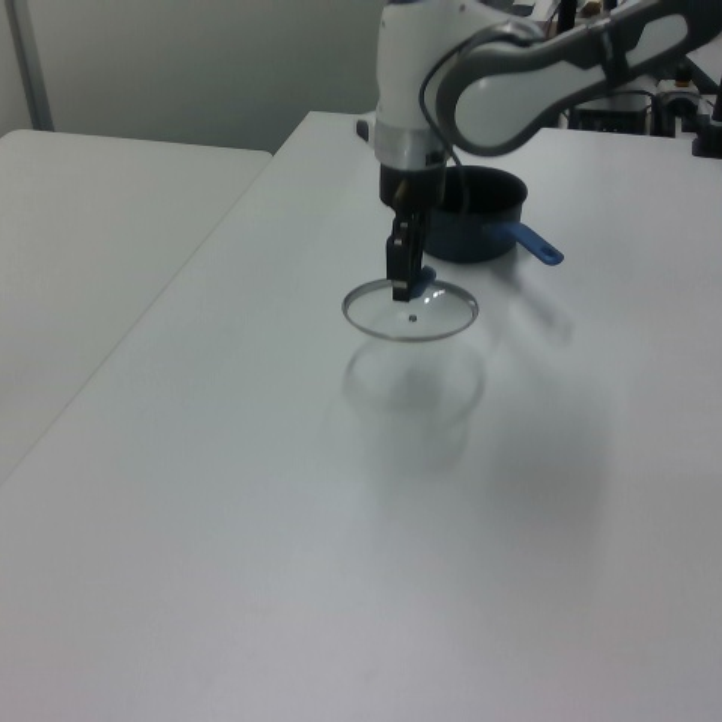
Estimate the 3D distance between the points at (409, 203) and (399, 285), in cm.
10.8
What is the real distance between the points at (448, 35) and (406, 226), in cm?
21.8
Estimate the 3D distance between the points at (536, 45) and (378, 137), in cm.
19.0
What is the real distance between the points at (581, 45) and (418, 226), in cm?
29.8
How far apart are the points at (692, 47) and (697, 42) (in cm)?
0.5
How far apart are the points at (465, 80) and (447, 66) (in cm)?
9.6
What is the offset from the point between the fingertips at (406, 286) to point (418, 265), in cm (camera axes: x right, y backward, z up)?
1.7, -0.9, 2.7
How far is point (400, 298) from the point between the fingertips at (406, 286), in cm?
4.0
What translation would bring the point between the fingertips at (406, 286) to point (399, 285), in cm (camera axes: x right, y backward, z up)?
-1.7, 4.5, -0.2
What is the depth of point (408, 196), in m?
1.032
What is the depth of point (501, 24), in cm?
92.0
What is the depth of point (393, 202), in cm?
104.6
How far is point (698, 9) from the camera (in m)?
0.786
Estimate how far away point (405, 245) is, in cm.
103.6
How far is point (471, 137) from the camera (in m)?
0.876
